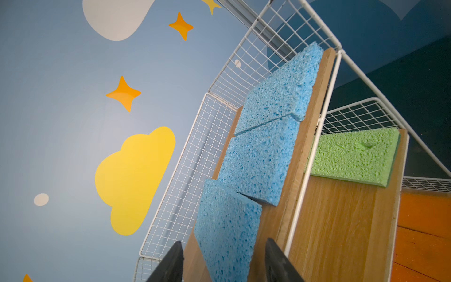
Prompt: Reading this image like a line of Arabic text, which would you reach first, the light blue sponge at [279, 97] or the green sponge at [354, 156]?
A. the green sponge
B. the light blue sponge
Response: A

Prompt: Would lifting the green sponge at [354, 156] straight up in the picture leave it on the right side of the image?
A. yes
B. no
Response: A

